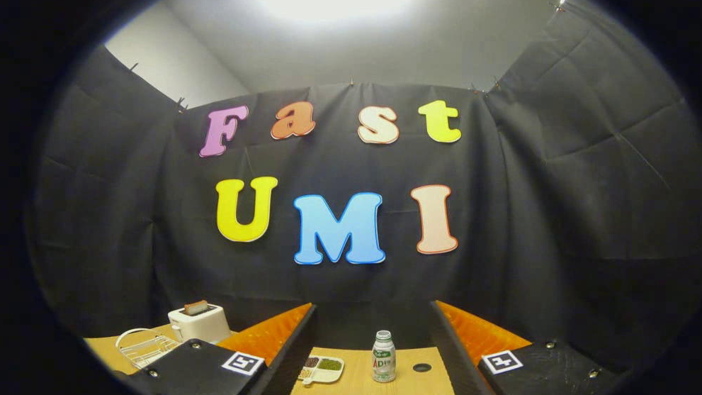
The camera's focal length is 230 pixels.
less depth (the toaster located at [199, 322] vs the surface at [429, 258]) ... the toaster located at [199, 322]
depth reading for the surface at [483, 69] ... 157.9 cm
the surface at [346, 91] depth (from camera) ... 100.1 cm
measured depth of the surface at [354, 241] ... 81.3 cm
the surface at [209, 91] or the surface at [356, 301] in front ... the surface at [356, 301]
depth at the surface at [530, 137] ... 65.5 cm
